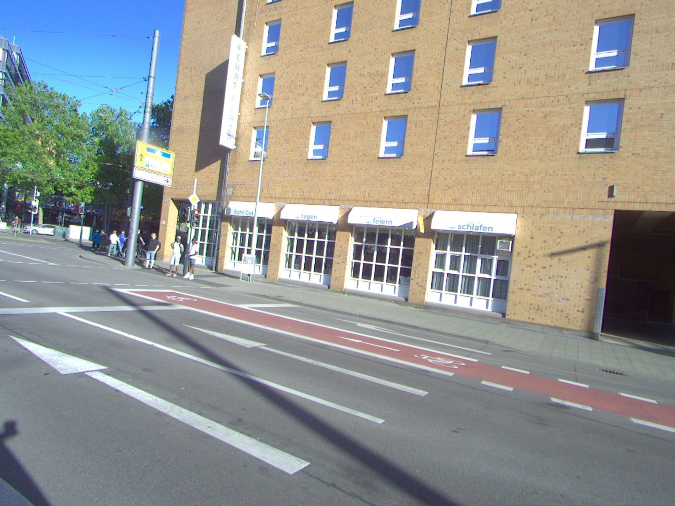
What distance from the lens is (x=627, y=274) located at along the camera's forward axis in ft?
90.8

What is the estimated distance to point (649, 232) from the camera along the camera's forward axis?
18.8 metres

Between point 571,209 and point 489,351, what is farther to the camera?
point 571,209

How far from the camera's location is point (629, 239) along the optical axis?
855 inches

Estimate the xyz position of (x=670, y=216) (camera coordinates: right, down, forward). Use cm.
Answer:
(1158, -120, 1480)

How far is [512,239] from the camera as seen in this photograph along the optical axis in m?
16.0

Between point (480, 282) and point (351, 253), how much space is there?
5.83 m

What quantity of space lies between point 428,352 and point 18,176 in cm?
6428

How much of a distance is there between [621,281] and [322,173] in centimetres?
1929

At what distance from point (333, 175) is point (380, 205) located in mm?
2989

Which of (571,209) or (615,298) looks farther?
(615,298)

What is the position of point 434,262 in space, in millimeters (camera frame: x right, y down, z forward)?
(4033, 379, 17469)

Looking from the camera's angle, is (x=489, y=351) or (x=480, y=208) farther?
(x=480, y=208)

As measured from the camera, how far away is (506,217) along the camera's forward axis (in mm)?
15854

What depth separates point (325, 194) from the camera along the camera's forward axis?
789 inches

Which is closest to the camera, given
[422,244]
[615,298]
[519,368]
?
[519,368]

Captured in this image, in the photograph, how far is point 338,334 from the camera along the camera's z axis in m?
9.49

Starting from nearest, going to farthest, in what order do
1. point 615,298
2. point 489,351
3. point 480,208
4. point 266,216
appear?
1. point 489,351
2. point 480,208
3. point 266,216
4. point 615,298

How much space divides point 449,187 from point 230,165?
12.5m

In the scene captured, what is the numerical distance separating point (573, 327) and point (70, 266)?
19961mm

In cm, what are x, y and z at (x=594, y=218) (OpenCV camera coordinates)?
(882, -114, 1456)

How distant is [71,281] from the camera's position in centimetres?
1241

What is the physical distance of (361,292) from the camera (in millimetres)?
18794
